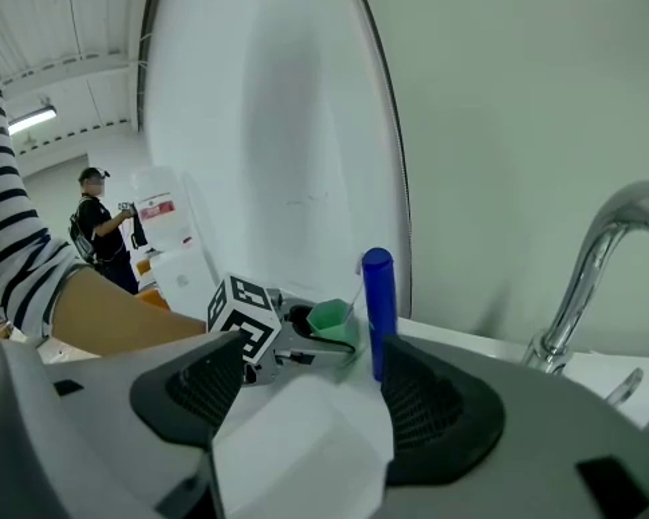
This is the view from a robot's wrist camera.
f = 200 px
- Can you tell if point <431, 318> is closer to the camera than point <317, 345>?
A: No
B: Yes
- A
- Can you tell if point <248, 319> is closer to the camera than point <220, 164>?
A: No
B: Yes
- B
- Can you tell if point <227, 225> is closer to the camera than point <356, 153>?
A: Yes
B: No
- B
